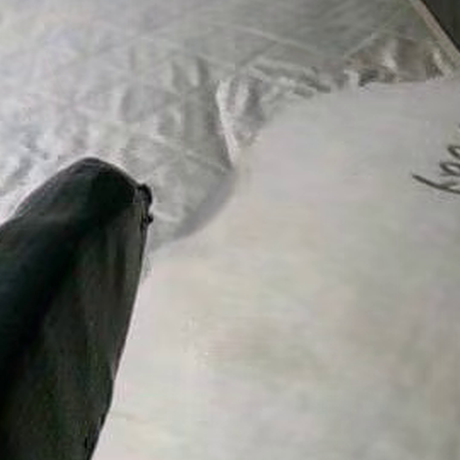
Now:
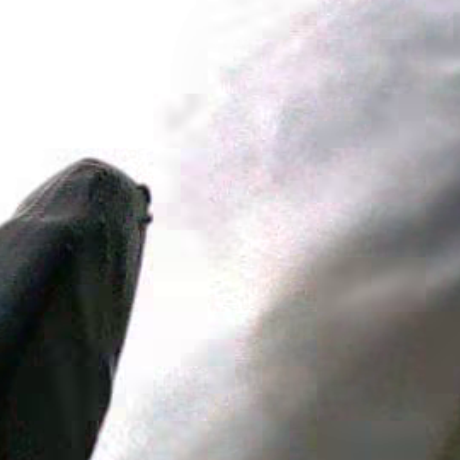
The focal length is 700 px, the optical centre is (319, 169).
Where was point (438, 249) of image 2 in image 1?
out of view
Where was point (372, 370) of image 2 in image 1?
out of view
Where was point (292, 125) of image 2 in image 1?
out of view
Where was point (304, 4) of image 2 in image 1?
out of view
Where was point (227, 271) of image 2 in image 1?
out of view
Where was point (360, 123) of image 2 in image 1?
out of view
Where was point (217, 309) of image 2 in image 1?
out of view
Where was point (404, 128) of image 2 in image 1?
out of view
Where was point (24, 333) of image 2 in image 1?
on the gripper
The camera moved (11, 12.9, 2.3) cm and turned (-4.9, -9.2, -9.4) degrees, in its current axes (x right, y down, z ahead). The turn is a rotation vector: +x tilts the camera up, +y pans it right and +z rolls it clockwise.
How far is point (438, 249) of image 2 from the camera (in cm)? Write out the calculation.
In image 1: out of view, so can't triangulate
Depth by eye ≈ 22.9 cm
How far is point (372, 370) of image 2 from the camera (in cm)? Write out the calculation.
In image 1: out of view, so can't triangulate
Depth by eye ≈ 19.3 cm
